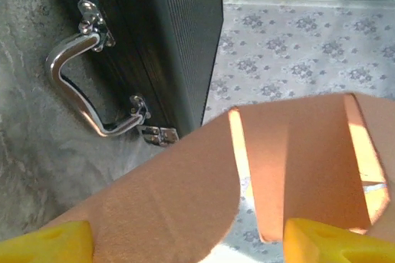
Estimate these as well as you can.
Say the move that gets the fingers lined up with the salmon-orange paper box located at <164, 199>. Give it in mm.
7 mm to the left, then 8 mm up
In the approach direction, what's the distance between the fingertips and the chrome handle located at <75, 96> (mm)?
114 mm
how far forward must the claw go to be level with the salmon-orange paper box located at <164, 199>
Give it in mm.
8 mm
